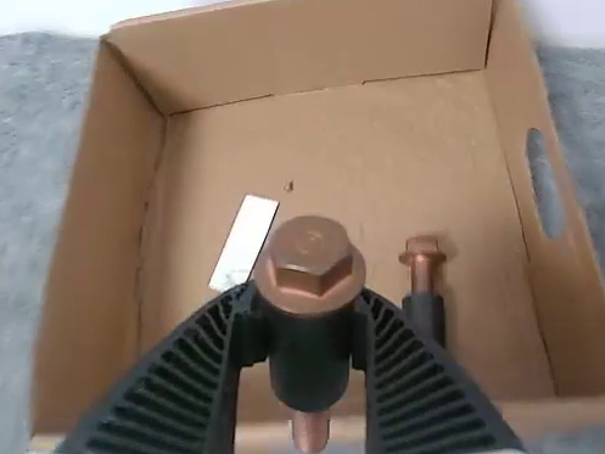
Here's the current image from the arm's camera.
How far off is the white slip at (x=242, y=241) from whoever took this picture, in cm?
~27.4 centimetres
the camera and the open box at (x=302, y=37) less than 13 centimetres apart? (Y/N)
N
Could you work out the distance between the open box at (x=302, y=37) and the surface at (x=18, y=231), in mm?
~179 millimetres
